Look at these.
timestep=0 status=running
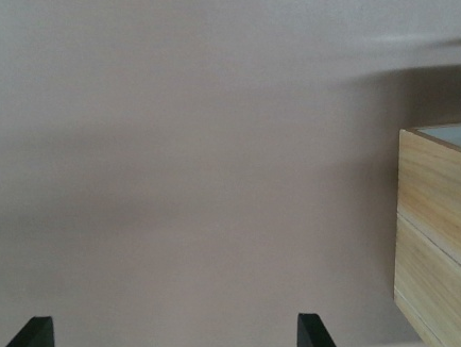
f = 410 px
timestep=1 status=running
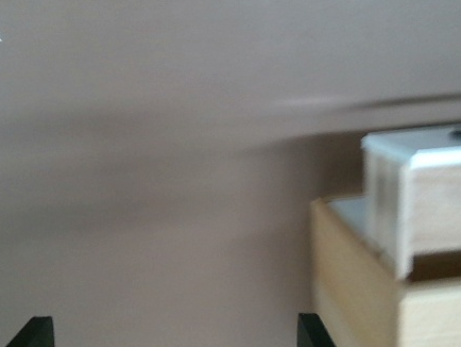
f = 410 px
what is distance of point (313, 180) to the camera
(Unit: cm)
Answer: 47.9 cm.
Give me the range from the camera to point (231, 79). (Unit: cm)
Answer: 43.2 cm.
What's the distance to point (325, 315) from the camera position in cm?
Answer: 47.9 cm.
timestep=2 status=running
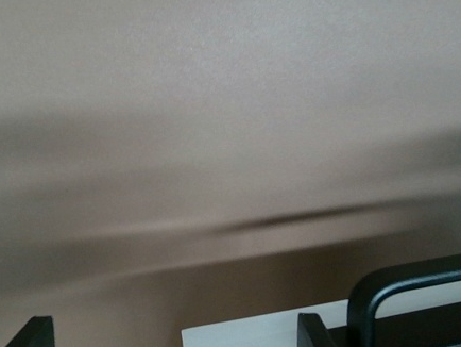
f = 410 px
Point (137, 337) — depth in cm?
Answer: 32.6 cm.
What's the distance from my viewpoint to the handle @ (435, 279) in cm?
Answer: 20.8 cm.
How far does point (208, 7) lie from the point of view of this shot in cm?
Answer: 28.1 cm.
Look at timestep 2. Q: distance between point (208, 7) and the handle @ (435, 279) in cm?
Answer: 21.4 cm.
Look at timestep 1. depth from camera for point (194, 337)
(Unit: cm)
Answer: 52.2 cm.
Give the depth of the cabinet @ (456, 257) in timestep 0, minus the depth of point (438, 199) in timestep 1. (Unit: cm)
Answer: 12.2 cm.
